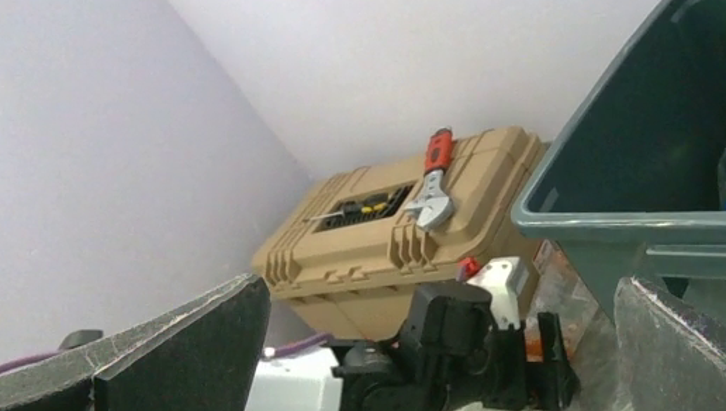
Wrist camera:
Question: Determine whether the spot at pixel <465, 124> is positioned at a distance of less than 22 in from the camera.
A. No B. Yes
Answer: A. No

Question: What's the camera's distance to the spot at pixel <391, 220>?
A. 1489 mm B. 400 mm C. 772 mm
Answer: C. 772 mm

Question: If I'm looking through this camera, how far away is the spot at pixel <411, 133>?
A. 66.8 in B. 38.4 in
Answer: B. 38.4 in

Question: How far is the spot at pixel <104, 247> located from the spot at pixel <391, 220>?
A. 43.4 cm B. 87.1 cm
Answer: A. 43.4 cm

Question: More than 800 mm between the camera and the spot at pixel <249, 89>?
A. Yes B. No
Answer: A. Yes

